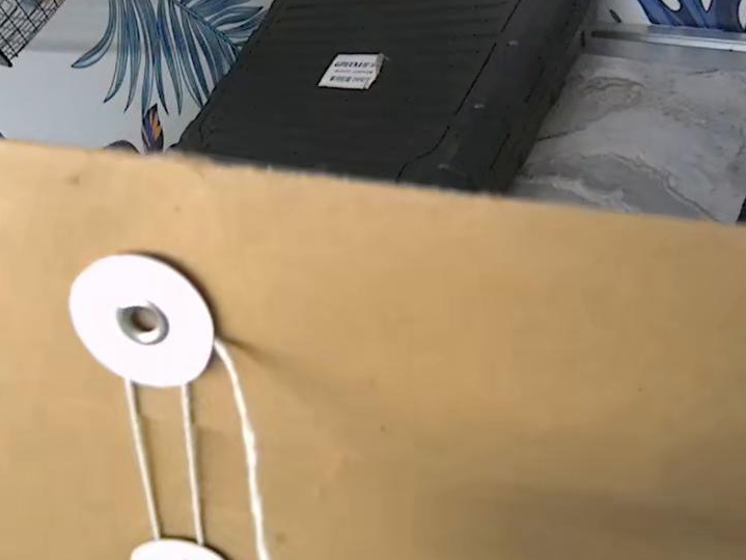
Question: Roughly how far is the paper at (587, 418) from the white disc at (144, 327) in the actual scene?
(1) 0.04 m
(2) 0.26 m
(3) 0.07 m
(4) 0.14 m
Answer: (3) 0.07 m

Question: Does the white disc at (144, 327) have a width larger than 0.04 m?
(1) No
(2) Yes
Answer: (1) No

